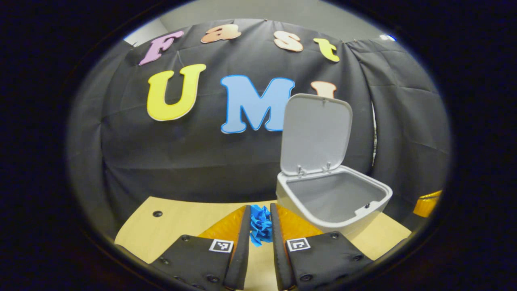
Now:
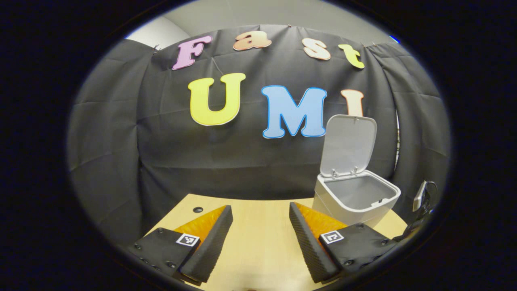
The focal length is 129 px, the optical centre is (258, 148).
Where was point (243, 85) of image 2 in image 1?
[203, 76]
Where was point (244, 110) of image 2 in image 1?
[202, 104]
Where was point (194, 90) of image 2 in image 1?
[153, 84]
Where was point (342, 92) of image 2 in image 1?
[313, 84]
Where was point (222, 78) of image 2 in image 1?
[181, 70]
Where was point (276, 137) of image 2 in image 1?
[236, 131]
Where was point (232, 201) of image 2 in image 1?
[193, 205]
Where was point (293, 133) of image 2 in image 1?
[255, 127]
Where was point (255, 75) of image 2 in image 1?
[217, 66]
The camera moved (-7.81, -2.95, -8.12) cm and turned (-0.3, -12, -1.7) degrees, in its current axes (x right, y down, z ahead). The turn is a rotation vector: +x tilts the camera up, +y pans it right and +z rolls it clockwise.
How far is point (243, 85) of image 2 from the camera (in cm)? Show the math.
Match in image 1: (203, 76)
Lens distortion: too large to triangulate
Estimated depth ≈ 69.9 cm
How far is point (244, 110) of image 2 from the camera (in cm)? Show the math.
Match in image 1: (202, 104)
Lens distortion: too large to triangulate
Estimated depth ≈ 72.0 cm
